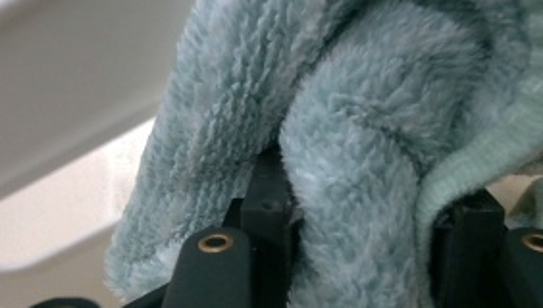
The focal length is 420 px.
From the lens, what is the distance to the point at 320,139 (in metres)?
0.07

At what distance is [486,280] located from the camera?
0.07m

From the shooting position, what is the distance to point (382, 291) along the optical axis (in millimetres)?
69

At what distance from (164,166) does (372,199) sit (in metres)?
0.04

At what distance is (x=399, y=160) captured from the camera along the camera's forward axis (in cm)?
7.4

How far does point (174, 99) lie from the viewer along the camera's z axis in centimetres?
8.7

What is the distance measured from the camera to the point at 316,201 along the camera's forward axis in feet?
0.24

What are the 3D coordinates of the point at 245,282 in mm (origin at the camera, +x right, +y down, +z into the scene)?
(-4, 19, 62)

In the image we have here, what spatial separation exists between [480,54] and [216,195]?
0.06 m

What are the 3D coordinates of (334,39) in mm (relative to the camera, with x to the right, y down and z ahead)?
(11, -21, 74)

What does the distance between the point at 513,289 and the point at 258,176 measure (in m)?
0.05

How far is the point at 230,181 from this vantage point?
0.300 feet

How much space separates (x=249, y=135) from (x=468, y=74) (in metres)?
0.04

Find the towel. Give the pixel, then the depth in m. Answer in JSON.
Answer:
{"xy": [409, 62], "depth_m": 0.069}

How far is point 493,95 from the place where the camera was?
2.74 inches
